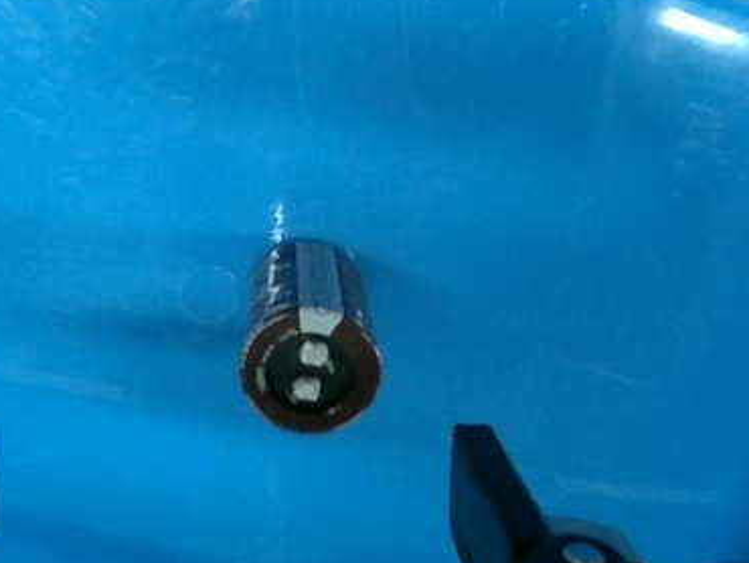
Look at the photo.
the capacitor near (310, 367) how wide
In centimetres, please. Approximately 2.7 cm.
